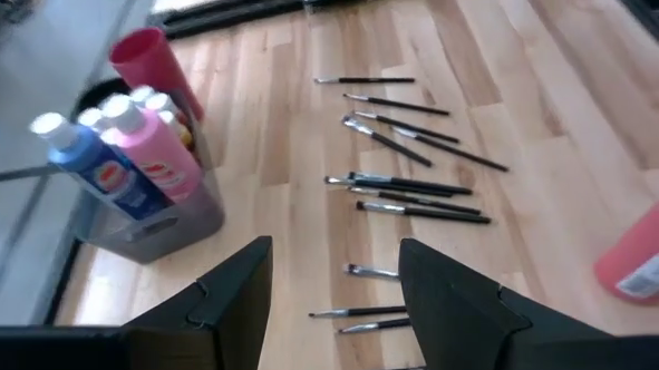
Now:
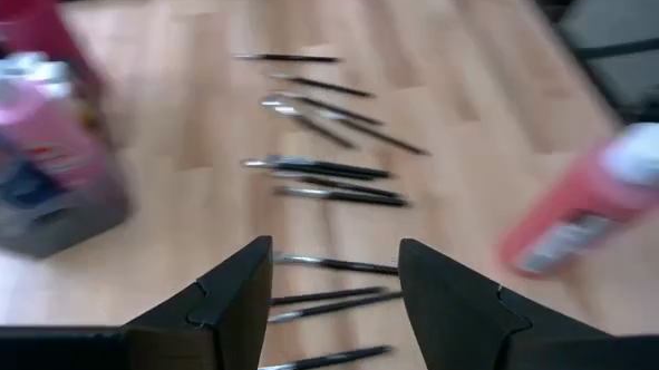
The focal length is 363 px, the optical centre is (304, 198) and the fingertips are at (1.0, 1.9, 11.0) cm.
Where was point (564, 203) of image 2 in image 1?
out of view
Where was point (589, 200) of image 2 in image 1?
out of view
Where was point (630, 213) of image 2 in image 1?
out of view
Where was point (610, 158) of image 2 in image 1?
out of view
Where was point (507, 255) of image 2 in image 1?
[605, 278]
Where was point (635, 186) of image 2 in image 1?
out of view
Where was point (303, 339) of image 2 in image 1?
[382, 350]
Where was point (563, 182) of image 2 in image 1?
out of view
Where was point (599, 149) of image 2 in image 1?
out of view
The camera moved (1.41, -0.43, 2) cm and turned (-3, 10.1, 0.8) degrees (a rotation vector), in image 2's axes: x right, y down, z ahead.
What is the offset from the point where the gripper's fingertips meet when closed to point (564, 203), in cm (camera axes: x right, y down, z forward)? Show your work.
Same point in image 1: out of view, so can't triangulate
Depth by eye ≈ 23.4 cm
Right of the camera ≈ 17.0 cm
Down from the camera ≈ 0.3 cm
Offset = (right, down, depth) - fingertips = (17.0, 0.3, 23.4) - (1.0, 1.9, 11.0) = (16.0, -1.6, 12.4) cm
Between the fingers? no
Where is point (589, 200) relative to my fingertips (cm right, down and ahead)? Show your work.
Same point in image 1: out of view, so can't triangulate
Depth by eye ≈ 21.5 cm
Right of the camera ≈ 17.1 cm
Down from the camera ≈ 0.1 cm
Offset = (right, down, depth) - fingertips = (17.1, 0.1, 21.5) - (1.0, 1.9, 11.0) = (16.1, -1.8, 10.5) cm
Between the fingers? no
